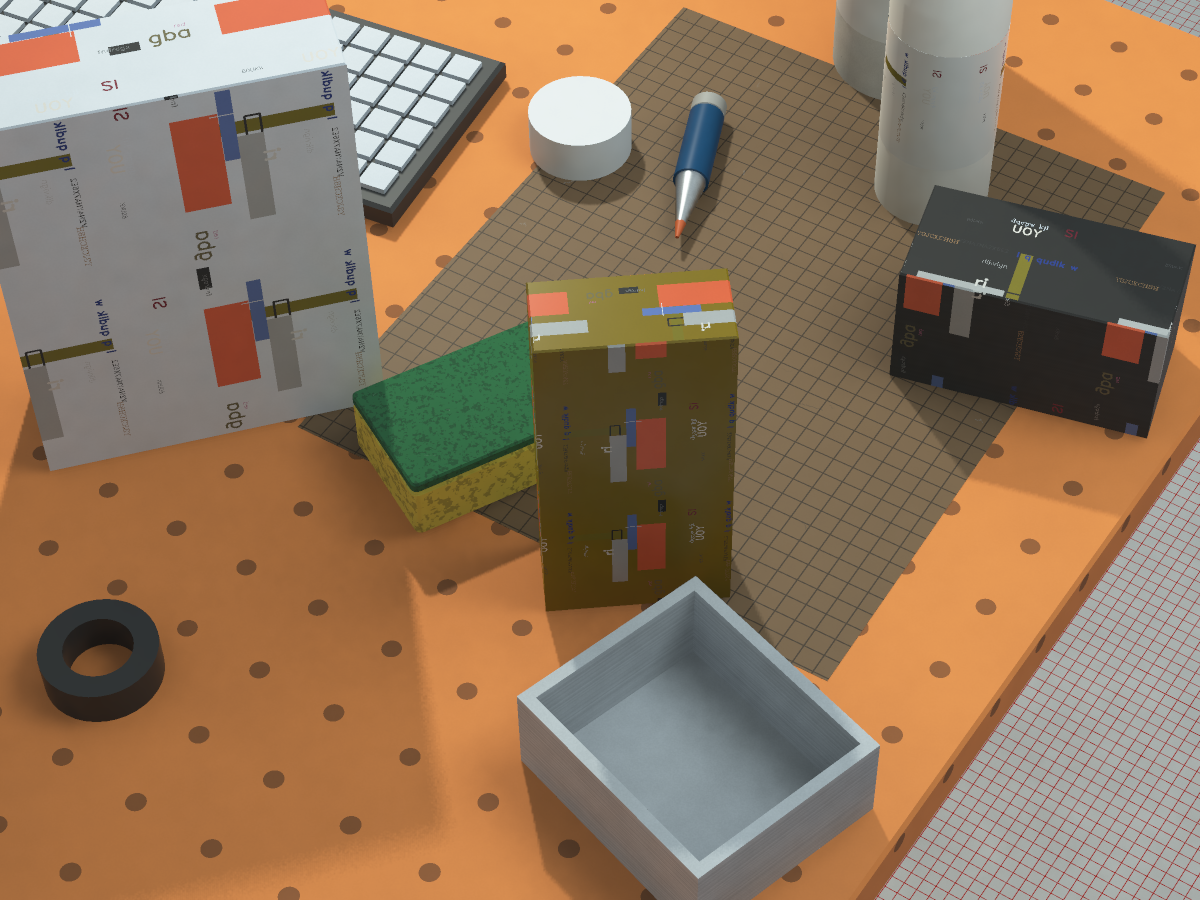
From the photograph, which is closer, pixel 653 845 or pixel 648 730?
pixel 653 845

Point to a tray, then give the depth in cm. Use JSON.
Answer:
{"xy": [697, 751], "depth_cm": 116.4}

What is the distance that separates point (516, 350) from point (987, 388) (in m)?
0.231

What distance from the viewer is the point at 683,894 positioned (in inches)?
42.97

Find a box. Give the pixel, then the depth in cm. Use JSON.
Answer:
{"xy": [1039, 310], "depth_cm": 124.3}

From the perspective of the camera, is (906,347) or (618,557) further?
(906,347)

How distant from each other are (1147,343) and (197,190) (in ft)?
1.451

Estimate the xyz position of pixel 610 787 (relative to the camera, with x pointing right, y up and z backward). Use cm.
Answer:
(0.4, -14.0, -109.9)

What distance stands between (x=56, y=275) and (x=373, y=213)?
23.7 cm

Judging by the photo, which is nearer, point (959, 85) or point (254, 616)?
point (254, 616)

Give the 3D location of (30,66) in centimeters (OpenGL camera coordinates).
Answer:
(-24.6, 16.5, -114.4)

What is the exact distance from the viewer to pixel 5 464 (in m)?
1.284

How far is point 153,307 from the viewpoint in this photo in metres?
1.218

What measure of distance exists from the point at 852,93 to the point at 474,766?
1.572ft

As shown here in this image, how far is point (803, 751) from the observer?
3.806 ft

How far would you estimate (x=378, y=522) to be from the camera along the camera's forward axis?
1.256 meters

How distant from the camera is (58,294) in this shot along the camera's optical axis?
1.196 meters

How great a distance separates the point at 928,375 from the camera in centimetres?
130.2

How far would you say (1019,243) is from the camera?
126.9 cm
